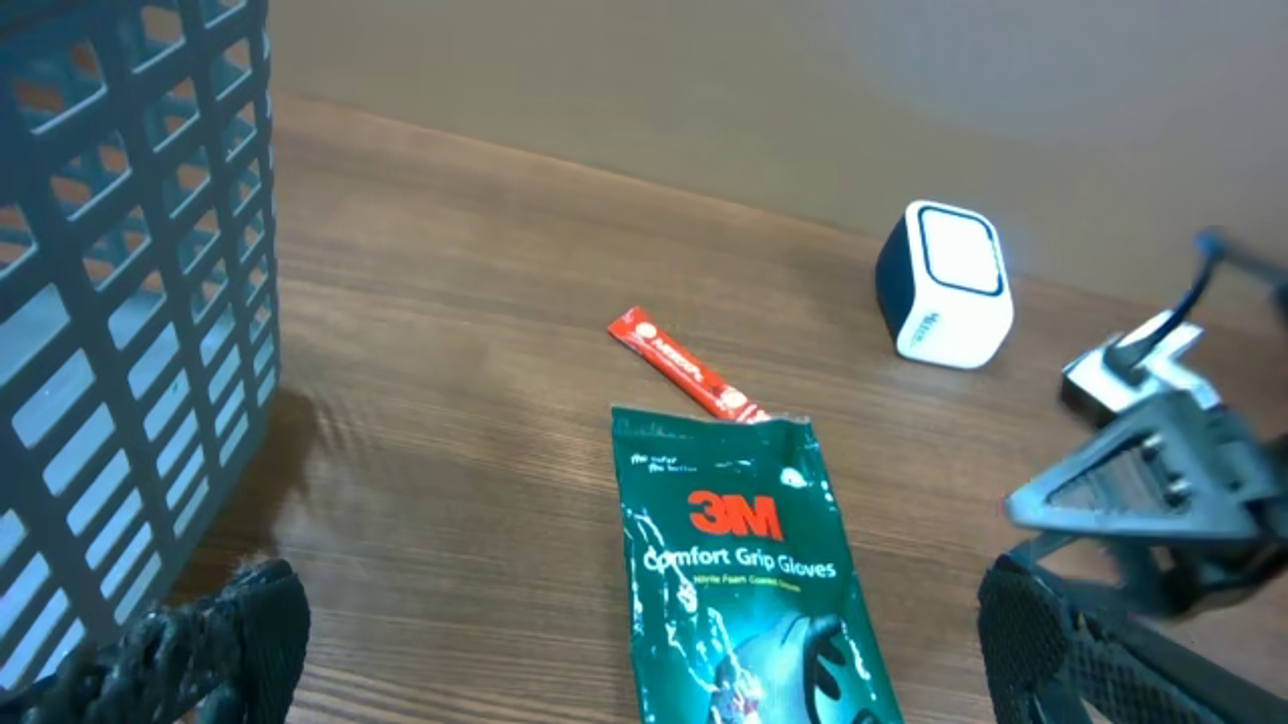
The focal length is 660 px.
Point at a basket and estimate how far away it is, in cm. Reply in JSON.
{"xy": [135, 111], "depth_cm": 16.9}
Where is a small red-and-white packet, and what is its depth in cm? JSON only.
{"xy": [636, 332], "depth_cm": 47.8}
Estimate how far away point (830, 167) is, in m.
0.639
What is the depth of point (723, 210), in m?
0.651
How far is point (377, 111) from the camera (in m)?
0.630
